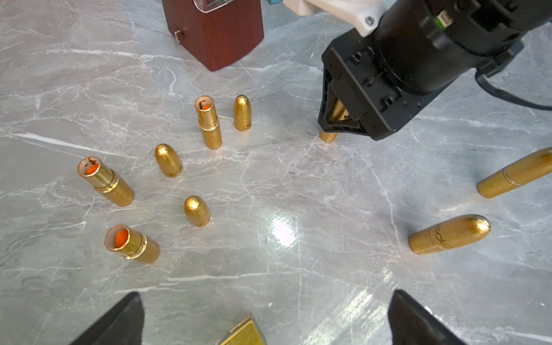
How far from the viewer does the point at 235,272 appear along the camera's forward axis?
21.7 cm

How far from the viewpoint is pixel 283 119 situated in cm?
28.4

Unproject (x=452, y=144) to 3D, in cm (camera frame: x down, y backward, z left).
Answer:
(-3.1, -28.9, -19.7)

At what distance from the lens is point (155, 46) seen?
31.4 centimetres

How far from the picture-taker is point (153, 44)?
315 millimetres

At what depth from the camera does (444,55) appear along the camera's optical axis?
13.1 cm

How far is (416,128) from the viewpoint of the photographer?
29.4cm

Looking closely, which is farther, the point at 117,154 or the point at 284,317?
the point at 117,154

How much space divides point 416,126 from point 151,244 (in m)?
0.296

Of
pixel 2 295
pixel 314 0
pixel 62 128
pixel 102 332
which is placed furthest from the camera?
pixel 62 128

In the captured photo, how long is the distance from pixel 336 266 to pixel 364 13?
0.610 feet

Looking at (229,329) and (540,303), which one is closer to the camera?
(229,329)

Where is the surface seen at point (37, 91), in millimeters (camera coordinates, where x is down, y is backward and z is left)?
(-86, -272, 270)

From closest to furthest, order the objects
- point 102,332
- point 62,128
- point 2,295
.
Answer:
1. point 102,332
2. point 2,295
3. point 62,128

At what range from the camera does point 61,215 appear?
222 millimetres

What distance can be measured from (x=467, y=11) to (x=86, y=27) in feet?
1.351

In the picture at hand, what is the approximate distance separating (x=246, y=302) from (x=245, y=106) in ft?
0.539

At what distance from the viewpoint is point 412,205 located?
0.839 feet

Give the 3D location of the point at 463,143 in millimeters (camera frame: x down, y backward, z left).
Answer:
(-32, -291, -211)

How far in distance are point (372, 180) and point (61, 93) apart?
0.353 metres

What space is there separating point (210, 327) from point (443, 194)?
0.247 metres

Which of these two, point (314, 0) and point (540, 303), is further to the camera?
point (540, 303)

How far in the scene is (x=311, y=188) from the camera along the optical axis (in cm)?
25.3
